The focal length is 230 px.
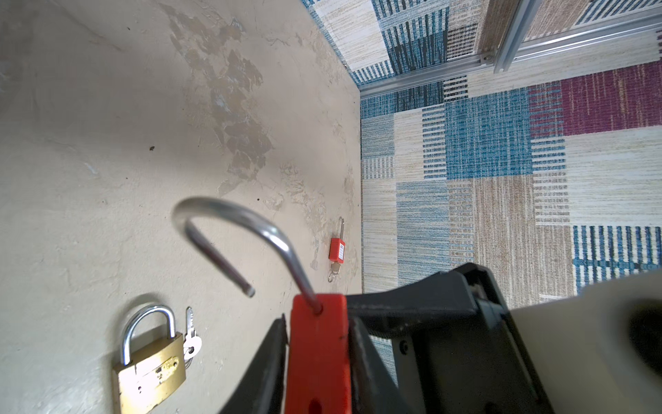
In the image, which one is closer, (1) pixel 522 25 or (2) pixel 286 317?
(2) pixel 286 317

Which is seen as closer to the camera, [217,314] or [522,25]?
[217,314]

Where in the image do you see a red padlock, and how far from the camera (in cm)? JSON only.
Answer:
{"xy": [319, 351], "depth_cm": 7.9}

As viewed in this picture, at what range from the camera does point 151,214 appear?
196mm

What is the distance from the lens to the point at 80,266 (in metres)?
0.157

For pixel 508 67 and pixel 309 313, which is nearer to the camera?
pixel 309 313

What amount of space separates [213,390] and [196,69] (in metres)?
0.314

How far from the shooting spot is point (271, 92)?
1.123 ft

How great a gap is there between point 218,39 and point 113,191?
0.189 metres

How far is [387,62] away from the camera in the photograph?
0.672 meters

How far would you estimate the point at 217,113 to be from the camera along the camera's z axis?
0.258 m

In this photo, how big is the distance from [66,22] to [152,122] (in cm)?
7.1

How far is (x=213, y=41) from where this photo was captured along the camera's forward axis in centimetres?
25.5

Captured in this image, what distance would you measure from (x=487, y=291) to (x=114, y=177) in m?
0.260

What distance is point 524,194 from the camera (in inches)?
23.35

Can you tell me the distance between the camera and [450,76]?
0.684m

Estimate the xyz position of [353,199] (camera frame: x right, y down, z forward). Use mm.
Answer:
(104, -2, 675)

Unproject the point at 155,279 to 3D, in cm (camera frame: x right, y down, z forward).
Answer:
(-13.8, 6.4, 19.8)
